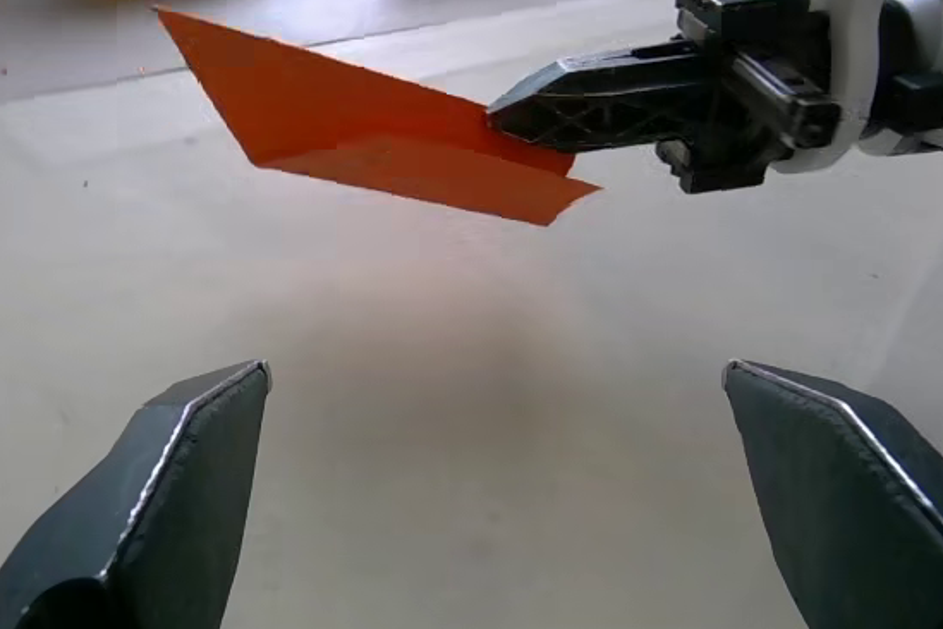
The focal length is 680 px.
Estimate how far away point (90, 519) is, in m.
0.062
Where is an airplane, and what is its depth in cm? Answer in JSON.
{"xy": [361, 121], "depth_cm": 19.9}
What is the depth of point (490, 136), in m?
0.218
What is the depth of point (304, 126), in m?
0.194
